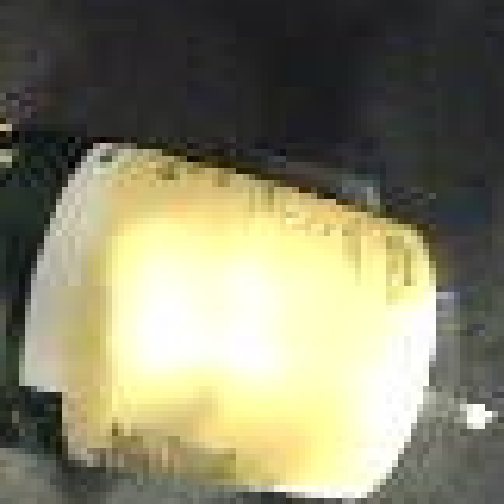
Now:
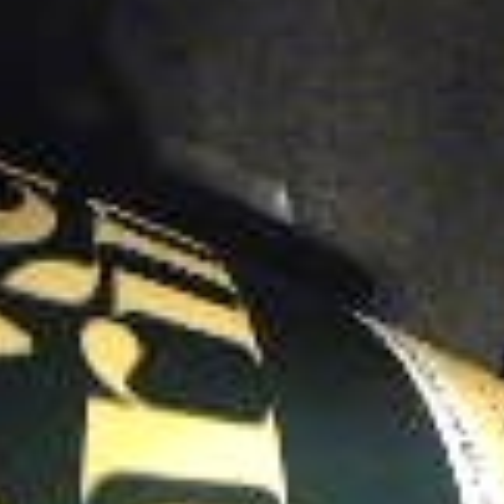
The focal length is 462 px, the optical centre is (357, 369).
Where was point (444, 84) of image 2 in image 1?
out of view
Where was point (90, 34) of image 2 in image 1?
[177, 89]
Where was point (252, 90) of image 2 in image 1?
[322, 111]
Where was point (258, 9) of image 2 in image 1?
[316, 42]
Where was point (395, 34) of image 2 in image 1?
[449, 37]
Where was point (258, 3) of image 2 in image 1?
[315, 37]
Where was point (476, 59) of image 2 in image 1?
out of view
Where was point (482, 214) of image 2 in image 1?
out of view
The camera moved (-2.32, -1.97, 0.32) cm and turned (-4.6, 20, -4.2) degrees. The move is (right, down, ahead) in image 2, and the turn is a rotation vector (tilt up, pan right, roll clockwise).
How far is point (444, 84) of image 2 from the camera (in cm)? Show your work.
Same point in image 1: out of view, so can't triangulate
Estimated depth ≈ 17.9 cm
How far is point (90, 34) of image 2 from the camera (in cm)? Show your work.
Same point in image 1: (177, 89)
Lens distortion: too large to triangulate
Estimated depth ≈ 10.1 cm
